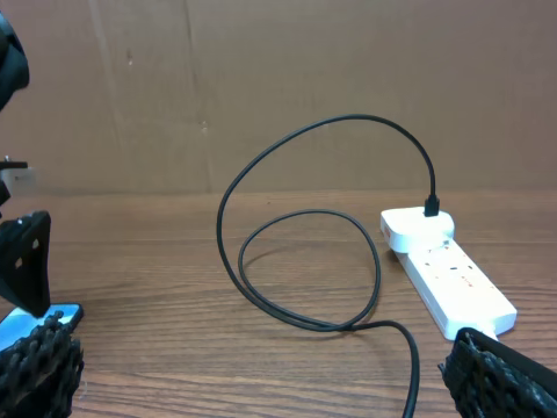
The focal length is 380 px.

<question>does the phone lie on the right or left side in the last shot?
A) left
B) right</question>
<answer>A</answer>
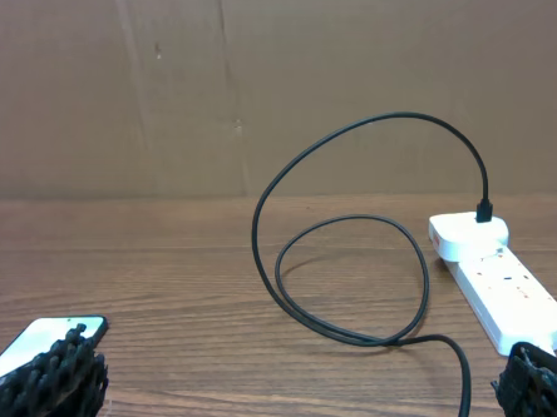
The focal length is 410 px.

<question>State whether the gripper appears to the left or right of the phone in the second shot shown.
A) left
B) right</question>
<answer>B</answer>
